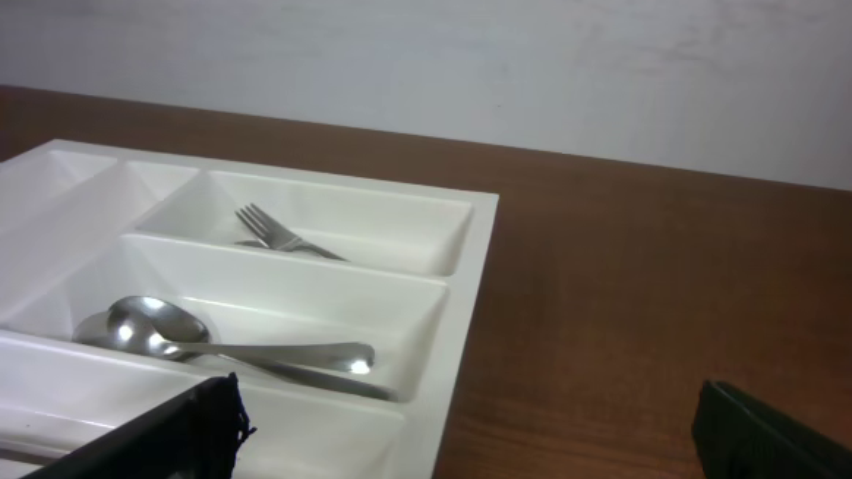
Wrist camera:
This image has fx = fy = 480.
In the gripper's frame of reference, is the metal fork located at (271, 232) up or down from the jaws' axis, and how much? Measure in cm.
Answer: down: 11.1
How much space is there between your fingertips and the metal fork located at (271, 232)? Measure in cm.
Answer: 38.0
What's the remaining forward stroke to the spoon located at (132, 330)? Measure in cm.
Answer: 17.5
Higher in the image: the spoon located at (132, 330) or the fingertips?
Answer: the spoon located at (132, 330)
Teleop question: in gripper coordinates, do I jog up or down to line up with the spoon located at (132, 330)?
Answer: down
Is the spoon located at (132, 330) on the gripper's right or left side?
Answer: left
